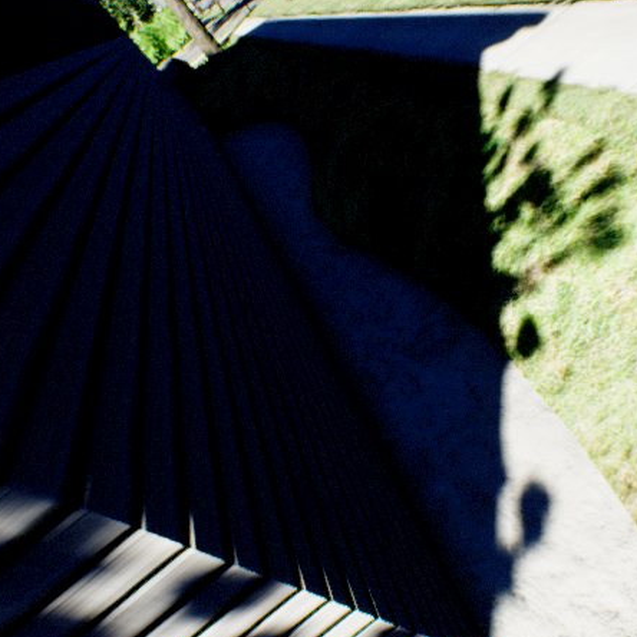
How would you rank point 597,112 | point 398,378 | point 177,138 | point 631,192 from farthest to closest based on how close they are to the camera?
point 177,138 → point 398,378 → point 597,112 → point 631,192

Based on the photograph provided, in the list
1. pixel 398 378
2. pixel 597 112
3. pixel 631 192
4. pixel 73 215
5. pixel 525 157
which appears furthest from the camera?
pixel 398 378

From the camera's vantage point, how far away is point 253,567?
1.48 meters

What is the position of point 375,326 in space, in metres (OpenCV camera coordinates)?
(0.63, 0.08, 4.97)

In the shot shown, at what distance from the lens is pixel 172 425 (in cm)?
166

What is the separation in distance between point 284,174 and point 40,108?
6.90 m

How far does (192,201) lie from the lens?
4.53 meters

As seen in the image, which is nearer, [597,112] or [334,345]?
[597,112]

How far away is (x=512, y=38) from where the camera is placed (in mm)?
4725

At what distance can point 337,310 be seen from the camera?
555cm

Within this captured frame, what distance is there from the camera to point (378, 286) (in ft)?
17.6

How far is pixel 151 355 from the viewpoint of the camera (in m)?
1.87

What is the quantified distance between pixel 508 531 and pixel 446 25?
21.1 feet

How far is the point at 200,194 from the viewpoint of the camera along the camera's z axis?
5116 mm

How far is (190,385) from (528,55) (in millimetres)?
4597

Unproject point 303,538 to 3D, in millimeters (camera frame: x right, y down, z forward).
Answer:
(-48, 844, 1845)

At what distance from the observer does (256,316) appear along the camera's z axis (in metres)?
3.53

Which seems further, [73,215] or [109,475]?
[73,215]

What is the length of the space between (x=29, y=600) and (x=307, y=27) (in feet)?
44.8

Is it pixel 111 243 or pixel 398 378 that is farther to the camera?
pixel 398 378

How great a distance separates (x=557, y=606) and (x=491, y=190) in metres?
3.18

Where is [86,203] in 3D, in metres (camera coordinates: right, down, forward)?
(-1.13, -0.58, 2.37)

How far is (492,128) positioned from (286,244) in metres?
3.93
